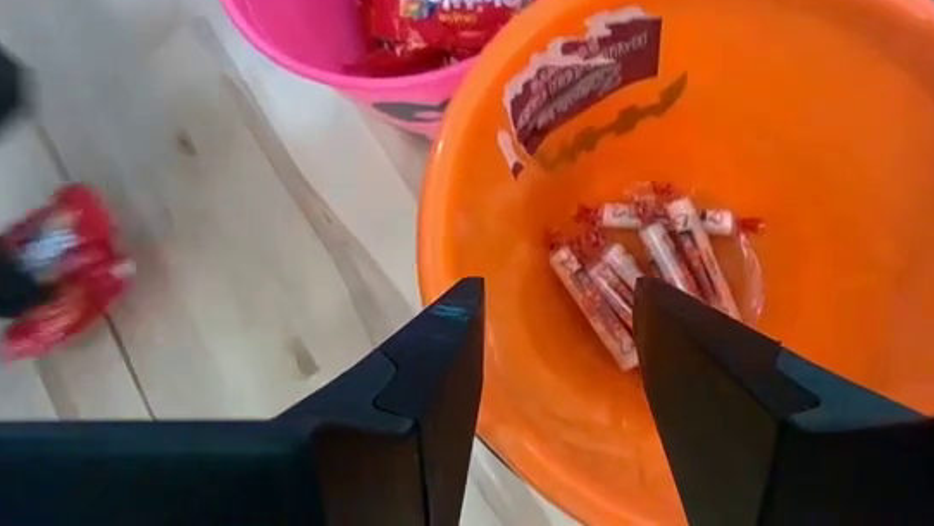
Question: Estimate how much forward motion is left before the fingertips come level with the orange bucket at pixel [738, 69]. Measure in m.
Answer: 0.110 meters

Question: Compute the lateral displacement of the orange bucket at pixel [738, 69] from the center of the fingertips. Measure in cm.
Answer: right 6.7 centimeters

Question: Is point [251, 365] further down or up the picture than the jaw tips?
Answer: down

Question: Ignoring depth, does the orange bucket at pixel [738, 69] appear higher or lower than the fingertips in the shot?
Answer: higher

